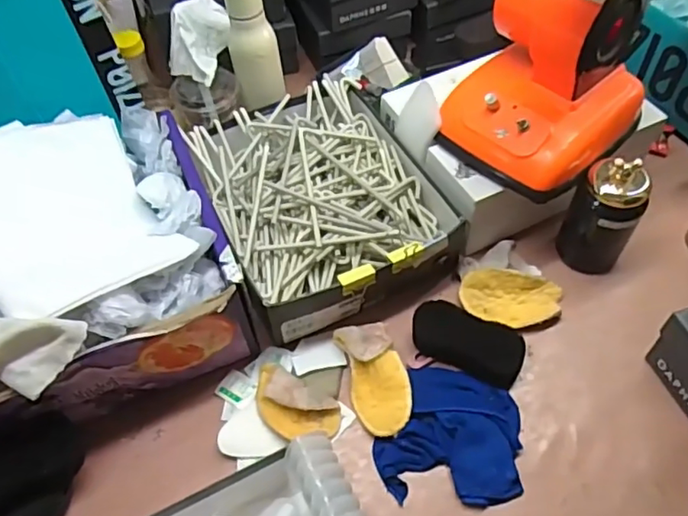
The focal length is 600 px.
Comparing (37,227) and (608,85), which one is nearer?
(37,227)

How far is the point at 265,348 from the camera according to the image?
70.7 centimetres

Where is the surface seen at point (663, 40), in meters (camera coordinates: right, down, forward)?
(0.453, -0.308, 0.844)

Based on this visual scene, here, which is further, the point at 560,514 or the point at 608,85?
the point at 608,85

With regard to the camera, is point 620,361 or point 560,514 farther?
point 620,361

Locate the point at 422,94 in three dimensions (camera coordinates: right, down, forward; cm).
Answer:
(10.0, -20.8, 75.6)

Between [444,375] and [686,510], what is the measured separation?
265mm

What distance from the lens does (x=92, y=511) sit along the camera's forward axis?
61.5 cm

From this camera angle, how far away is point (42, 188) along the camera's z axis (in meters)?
0.635

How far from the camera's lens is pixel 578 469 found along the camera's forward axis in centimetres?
61.3

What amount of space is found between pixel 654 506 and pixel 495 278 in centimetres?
28.5

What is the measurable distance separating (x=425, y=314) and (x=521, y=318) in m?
0.117

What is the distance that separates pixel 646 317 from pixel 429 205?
0.291m

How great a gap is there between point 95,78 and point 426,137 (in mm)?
394

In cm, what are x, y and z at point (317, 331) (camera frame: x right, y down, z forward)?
(-3.2, 8.7, 70.4)

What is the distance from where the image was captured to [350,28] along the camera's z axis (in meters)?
0.939

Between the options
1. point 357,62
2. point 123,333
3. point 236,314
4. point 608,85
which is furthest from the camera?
point 357,62

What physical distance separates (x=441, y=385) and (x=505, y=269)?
17.3cm

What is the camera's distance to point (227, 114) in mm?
854

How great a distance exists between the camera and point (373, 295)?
73.4 centimetres

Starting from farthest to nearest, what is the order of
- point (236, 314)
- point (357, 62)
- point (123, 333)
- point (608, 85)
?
point (357, 62) → point (608, 85) → point (236, 314) → point (123, 333)

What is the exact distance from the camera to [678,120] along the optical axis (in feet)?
2.866

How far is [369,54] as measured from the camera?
952 millimetres
